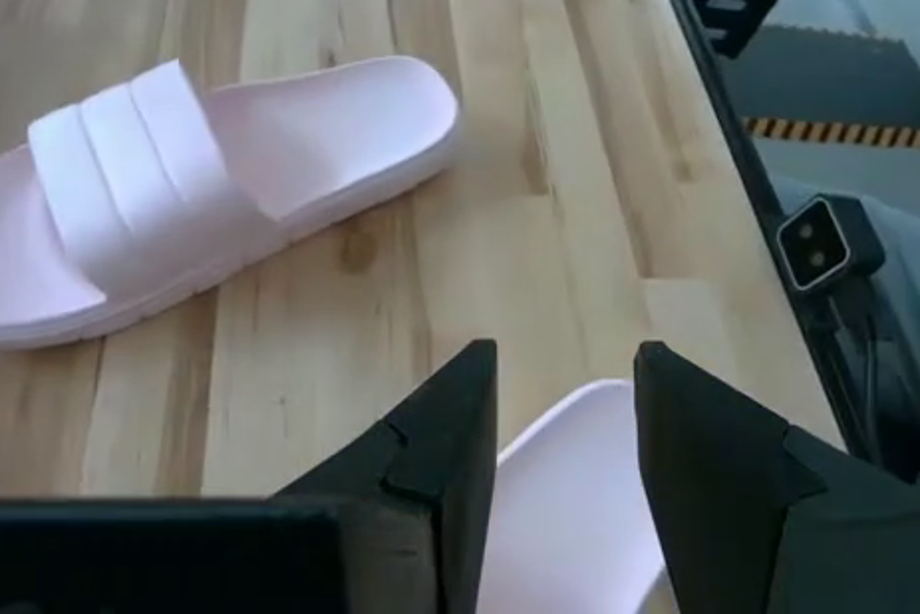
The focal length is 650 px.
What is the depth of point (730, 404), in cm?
8.0
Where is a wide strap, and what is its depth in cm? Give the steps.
Location: (152, 213)
Edges: (55, 221), (219, 152)
Size in pixels = sqrt((219 - 55)**2 + (221 - 152)**2) = 178 px
Actual size ~ 7.0 cm
Depth = focal length * actual size / size in pixels = 650 * 7.0 / 178 = 25.6 cm
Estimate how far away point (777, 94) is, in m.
2.009
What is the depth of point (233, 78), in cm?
37.8
